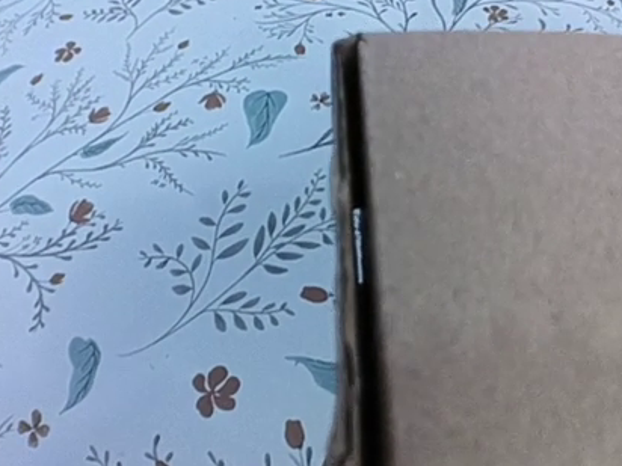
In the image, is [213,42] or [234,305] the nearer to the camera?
[234,305]

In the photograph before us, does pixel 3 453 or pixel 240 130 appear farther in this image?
pixel 240 130

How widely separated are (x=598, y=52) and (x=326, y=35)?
216mm

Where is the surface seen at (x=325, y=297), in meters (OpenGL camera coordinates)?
(0.005, -0.023, -0.179)

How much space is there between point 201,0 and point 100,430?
227 mm

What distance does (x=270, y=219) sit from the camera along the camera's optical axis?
196mm

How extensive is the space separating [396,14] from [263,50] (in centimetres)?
7.7

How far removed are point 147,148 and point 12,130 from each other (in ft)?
0.257

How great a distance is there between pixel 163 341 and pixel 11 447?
71 mm

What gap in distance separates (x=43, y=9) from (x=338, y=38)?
0.192 meters

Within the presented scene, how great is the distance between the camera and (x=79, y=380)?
0.165 metres

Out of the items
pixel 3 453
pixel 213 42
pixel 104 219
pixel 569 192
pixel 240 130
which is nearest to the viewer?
pixel 569 192

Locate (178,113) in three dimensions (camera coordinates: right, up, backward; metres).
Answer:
(-0.061, 0.053, -0.225)

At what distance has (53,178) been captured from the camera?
0.208 metres

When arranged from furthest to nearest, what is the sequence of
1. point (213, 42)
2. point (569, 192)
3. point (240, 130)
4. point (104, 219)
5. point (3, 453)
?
point (213, 42) → point (240, 130) → point (104, 219) → point (3, 453) → point (569, 192)

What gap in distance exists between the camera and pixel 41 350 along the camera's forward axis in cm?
17.0

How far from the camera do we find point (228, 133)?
218 millimetres

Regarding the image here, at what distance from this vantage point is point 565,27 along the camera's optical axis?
257 mm

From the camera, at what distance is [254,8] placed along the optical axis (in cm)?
26.4

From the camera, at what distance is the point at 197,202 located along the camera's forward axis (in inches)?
7.90

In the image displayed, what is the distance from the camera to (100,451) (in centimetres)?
15.3

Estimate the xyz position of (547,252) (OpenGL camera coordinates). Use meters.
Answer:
(0.021, -0.002, -0.043)
